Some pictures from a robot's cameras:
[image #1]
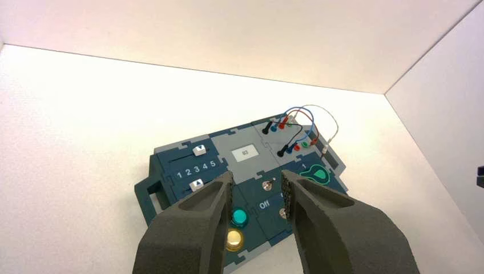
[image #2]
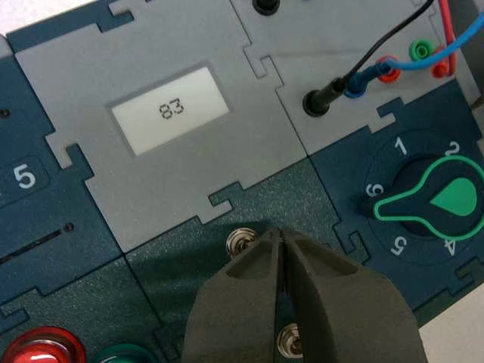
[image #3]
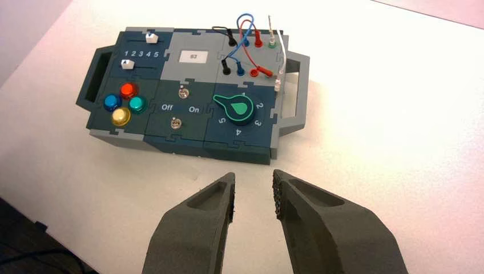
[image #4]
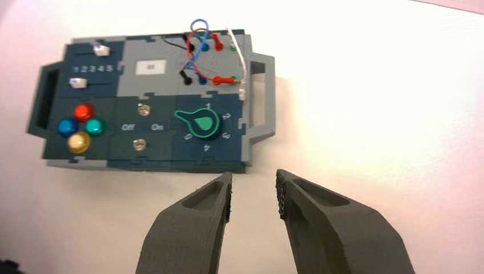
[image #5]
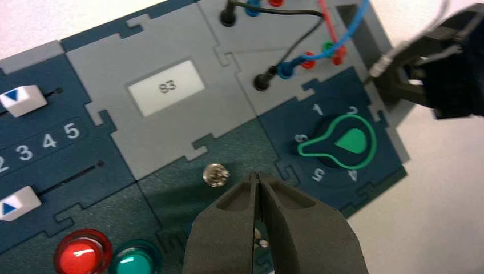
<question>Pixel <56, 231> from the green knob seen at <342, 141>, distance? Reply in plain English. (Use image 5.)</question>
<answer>Roughly 0.204 metres in a straight line.</answer>
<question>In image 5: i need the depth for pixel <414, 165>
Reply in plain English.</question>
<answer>It's about 0.324 metres away.</answer>
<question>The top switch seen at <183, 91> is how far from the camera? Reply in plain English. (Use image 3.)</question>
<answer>Looks like 0.399 metres.</answer>
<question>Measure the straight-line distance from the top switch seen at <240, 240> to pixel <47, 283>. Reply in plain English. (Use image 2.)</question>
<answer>Looks like 0.086 metres.</answer>
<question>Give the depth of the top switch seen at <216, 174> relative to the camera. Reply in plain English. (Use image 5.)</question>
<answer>Around 0.182 metres.</answer>
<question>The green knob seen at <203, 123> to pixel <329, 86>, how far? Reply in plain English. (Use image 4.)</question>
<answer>Looks like 0.245 metres.</answer>
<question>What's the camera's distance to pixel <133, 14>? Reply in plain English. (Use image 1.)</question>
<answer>Its depth is about 0.523 metres.</answer>
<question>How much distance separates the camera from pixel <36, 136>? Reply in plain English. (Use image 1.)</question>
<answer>0.438 metres, roughly.</answer>
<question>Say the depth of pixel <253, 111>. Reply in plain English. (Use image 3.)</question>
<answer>0.353 metres.</answer>
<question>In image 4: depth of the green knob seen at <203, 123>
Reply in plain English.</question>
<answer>0.330 metres or so.</answer>
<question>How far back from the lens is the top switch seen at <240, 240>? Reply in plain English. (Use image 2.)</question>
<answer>Roughly 0.158 metres.</answer>
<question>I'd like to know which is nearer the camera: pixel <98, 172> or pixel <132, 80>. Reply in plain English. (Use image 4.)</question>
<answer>Pixel <132, 80> is closest.</answer>
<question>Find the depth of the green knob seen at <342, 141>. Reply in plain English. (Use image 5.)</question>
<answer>I'd estimate 0.183 metres.</answer>
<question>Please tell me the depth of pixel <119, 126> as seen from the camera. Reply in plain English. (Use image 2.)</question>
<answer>Around 0.153 metres.</answer>
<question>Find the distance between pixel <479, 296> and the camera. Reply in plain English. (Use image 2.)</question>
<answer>It's roughly 0.271 metres from the lens.</answer>
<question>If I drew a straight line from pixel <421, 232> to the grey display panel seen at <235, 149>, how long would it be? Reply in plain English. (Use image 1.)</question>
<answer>Estimated: 0.510 metres.</answer>
